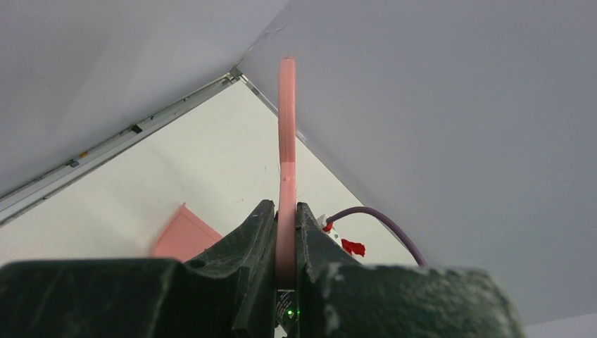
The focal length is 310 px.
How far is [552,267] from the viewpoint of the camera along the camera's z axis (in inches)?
32.69

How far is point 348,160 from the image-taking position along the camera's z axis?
2.820ft

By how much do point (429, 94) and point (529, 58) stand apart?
19.2cm

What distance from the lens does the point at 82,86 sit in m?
0.329

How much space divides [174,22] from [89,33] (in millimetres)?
126

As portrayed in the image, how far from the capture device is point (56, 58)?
0.265 metres

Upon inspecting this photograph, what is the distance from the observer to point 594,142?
0.637 meters

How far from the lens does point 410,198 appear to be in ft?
2.818

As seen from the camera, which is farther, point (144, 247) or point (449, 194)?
point (449, 194)

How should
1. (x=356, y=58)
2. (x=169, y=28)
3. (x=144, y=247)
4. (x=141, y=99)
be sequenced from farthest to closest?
1. (x=356, y=58)
2. (x=141, y=99)
3. (x=144, y=247)
4. (x=169, y=28)

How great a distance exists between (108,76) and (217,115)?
0.310m

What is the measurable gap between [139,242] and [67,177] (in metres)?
0.133

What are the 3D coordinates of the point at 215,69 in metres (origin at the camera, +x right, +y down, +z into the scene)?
(-0.183, -0.231, 0.680)

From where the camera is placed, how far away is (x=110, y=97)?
1.300ft

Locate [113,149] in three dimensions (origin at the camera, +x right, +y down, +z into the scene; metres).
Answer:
(-0.290, -0.037, 0.478)

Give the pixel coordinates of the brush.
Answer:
[286,127]

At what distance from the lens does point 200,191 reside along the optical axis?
53.0 cm

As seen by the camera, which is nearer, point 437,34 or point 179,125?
point 179,125
